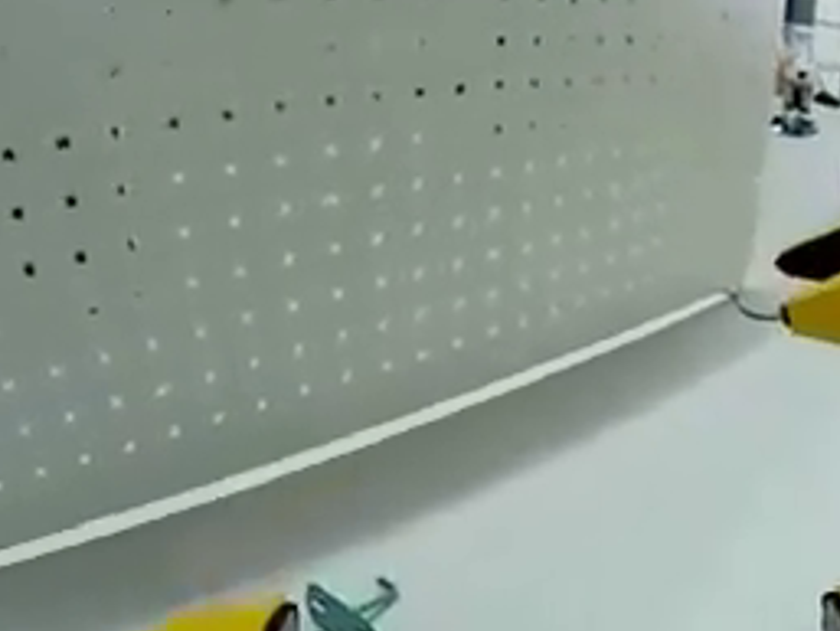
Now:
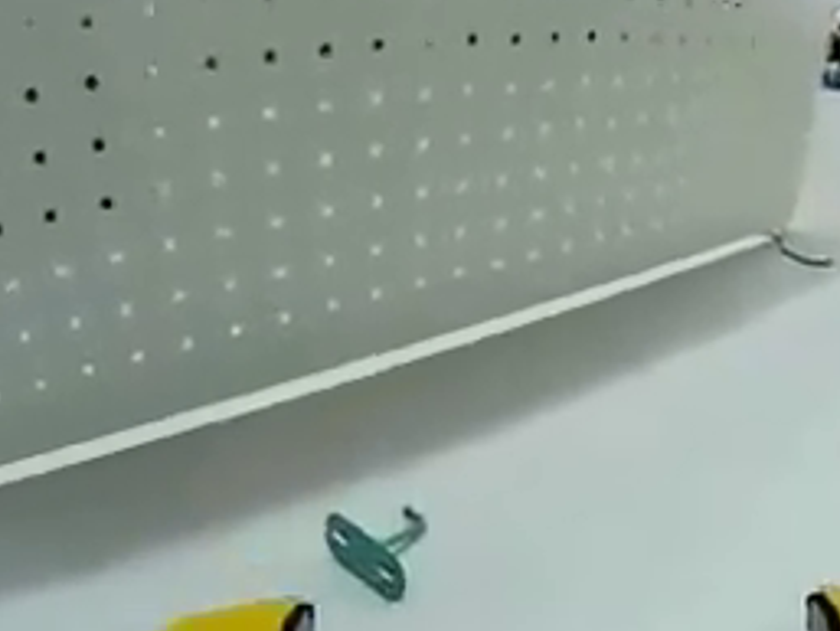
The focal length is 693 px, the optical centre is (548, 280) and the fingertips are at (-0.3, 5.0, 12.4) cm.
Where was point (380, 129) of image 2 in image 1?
[338, 227]
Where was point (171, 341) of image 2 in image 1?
[159, 430]
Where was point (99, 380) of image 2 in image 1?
[95, 468]
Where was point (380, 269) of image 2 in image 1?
[348, 355]
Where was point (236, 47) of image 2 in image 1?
[205, 161]
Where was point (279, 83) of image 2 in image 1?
[244, 192]
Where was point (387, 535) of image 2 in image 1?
[361, 602]
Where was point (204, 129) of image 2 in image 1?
[176, 238]
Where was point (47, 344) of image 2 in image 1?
[45, 437]
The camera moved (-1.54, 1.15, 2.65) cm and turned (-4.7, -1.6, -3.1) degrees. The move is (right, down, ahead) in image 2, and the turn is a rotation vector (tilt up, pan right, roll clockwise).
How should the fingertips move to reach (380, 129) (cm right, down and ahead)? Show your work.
Same point in image 1: (338, 227)
Lens distortion: too large to triangulate
Depth by eye ≈ 31.6 cm
Right of the camera ≈ -8.0 cm
Down from the camera ≈ -7.2 cm
Offset = (right, down, depth) − fingertips = (-8.0, -7.2, 31.6) − (-0.3, 5.0, 12.4) = (-7.7, -12.2, 19.2) cm
If I closed now, would that point be between the fingertips? no
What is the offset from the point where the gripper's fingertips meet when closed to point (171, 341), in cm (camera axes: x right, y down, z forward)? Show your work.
Same point in image 1: (159, 430)
Lens distortion: too large to triangulate
Depth by eye ≈ 29.1 cm
Right of the camera ≈ -17.8 cm
Down from the camera ≈ 2.9 cm
Offset = (right, down, depth) − fingertips = (-17.8, 2.9, 29.1) − (-0.3, 5.0, 12.4) = (-17.5, -2.1, 16.7) cm
If I closed now, would that point be between the fingertips? no
